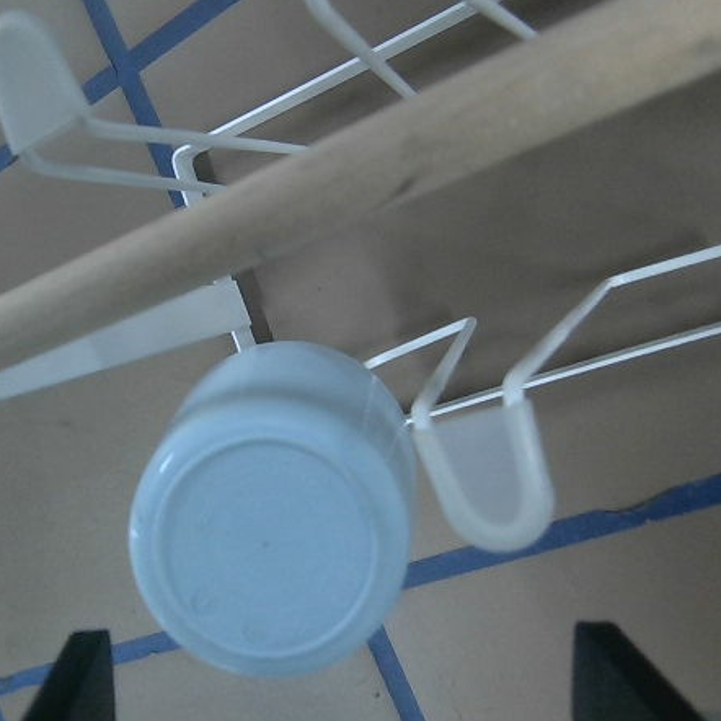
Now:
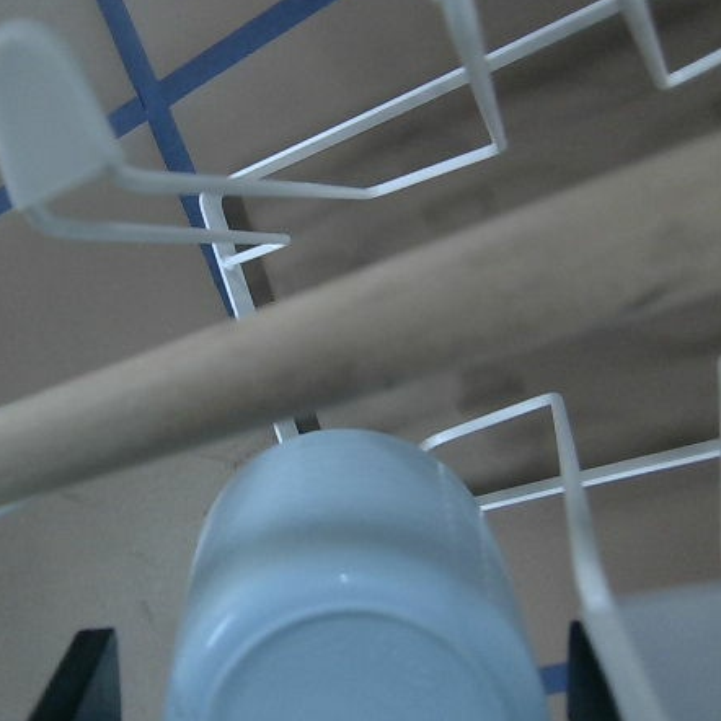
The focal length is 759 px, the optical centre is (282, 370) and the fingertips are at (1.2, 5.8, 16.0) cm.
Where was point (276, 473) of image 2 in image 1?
[229, 367]
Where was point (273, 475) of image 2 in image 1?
[226, 368]
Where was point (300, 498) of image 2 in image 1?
[242, 377]
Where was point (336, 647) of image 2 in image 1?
[252, 468]
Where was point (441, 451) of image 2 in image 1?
[379, 371]
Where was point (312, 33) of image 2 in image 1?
[261, 6]
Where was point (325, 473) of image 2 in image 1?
[264, 363]
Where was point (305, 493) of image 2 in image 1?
[246, 374]
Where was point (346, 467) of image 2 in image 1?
[277, 356]
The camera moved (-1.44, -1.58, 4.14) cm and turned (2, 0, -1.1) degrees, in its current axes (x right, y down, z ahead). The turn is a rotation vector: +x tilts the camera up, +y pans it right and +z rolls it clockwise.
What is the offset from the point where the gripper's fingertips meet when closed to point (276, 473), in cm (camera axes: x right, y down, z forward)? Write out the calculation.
In image 1: (229, 367)
Lens distortion: small
With the camera's turn undone = (229, 367) rotated by (-2, 0, 1.1) degrees = (229, 392)
Disparity in y = 392 - 473 = -81 px
Pixels from centre = 392 - 370 = 22 px
Depth = (focal length * move down - pixels from centre * move ahead) / disparity = (759 * (-1.58) - 22 * 4.14) / (-81) = (-1199.22 - 91.08) / (-81) = -1290.3 / (-81) = 15.9 cm
Right of the camera = (x - centre x) * depth / focal length = (276 - 282) * 15.9 / 759 = -0.1 cm
Down from the camera = (y - centre y) * depth / focal length = (473 - 370) * 15.9 / 759 = 2.2 cm
From the fingertips = (right, down, depth) - fingertips = (-0.1, 2.2, 15.9) - (1.2, 5.8, 16.0) = (-1.3, -3.6, -0.1) cm
Would closing now pinch that exact spot? no
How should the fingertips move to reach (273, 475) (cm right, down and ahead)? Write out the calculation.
In image 1: (226, 368)
Lens distortion: small
With the camera's turn undone = (226, 368) rotated by (-2, 0, 1.1) degrees = (226, 393)
Disparity in y = 393 - 475 = -82 px
Pixels from centre = 393 - 370 = 23 px
Depth = (focal length * move down - pixels from centre * move ahead) / disparity = (759 * (-1.58) - 23 * 4.14) / (-82) = (-1199.22 - 95.22) / (-82) = -1294.44 / (-82) = 15.8 cm
Right of the camera = (x - centre x) * depth / focal length = (273 - 282) * 15.8 / 759 = -0.2 cm
Down from the camera = (y - centre y) * depth / focal length = (475 - 370) * 15.8 / 759 = 2.2 cm
From the fingertips = (right, down, depth) - fingertips = (-0.2, 2.2, 15.8) - (1.2, 5.8, 16.0) = (-1.4, -3.6, -0.2) cm
Would closing now pinch that exact spot? no
